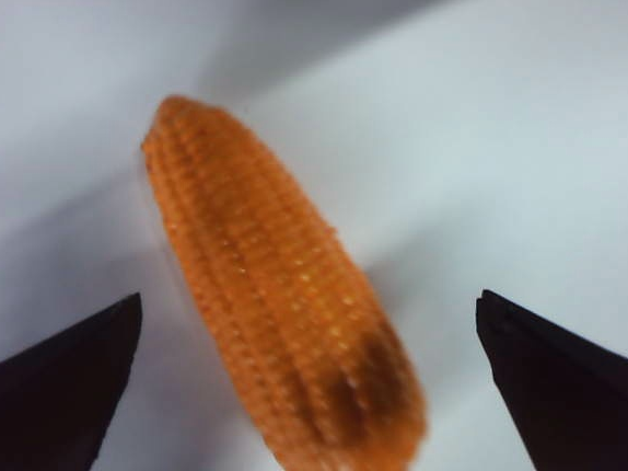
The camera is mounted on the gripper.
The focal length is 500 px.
Along the approach vector, what's the offset from the TCP to the corn at [281, 297]? Round it.
~1 cm.
